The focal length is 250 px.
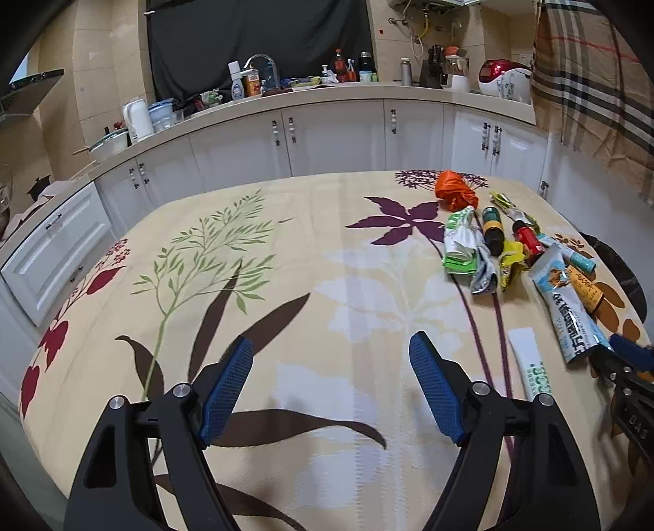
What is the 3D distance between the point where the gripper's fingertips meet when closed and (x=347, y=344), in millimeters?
33

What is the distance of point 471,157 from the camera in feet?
2.873

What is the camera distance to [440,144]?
3.276ft

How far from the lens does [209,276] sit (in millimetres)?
226

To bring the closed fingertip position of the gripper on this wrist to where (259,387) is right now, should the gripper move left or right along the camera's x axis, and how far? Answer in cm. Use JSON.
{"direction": "left", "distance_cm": 4.3}

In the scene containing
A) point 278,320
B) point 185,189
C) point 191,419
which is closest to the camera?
point 191,419

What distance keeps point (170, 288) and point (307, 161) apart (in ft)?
3.147

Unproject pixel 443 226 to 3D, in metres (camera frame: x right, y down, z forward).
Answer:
(0.124, -0.052, 0.254)

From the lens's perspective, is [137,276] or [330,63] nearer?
[137,276]

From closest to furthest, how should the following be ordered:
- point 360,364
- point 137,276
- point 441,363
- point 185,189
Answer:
point 441,363
point 360,364
point 137,276
point 185,189

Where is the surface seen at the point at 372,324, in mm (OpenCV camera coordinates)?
(29, 35, 169)

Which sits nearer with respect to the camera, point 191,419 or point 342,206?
point 191,419

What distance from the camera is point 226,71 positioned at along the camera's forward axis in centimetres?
108.2

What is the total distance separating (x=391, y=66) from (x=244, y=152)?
1.075 m

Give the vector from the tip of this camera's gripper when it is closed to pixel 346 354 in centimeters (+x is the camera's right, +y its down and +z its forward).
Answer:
(1.1, 1.6, 2.2)

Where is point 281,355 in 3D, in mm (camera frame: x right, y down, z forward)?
(-32, 53, 156)

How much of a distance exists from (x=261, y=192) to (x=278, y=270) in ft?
0.710

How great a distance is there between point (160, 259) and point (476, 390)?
0.335 metres

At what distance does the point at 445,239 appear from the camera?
20.7 centimetres

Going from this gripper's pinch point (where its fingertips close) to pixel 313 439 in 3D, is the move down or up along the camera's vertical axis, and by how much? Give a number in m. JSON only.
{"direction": "down", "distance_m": 0.053}

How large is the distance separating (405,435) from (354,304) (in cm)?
10.1

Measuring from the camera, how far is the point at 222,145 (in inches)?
36.25

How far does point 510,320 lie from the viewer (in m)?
0.153

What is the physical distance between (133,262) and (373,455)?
1.182 ft

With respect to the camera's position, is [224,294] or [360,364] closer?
[360,364]

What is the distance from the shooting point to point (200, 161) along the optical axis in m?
0.948

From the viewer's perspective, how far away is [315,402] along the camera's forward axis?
0.130 meters
